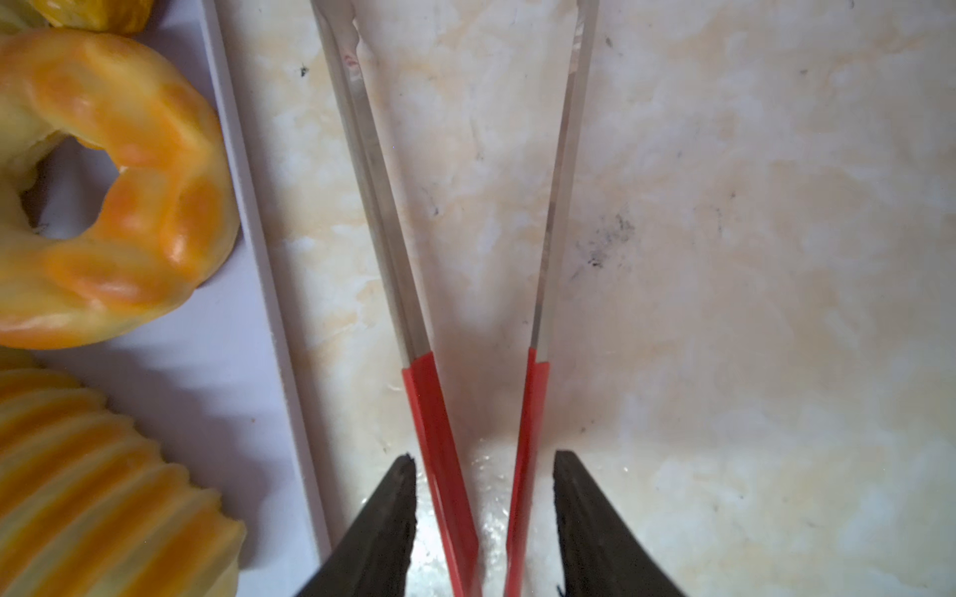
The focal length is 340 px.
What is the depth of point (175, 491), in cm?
11.7
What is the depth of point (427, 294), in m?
0.130
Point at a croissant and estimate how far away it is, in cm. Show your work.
Pixel: (87, 85)
Edges: (119, 36), (119, 334)
Size in pixels = 334 − 36 = 298 px
Real size ≈ 9.6 cm
Distance from the camera = focal length × real size ÷ size in pixels = 340 × 9.6 ÷ 298 = 11.0 cm
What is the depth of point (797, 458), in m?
0.116
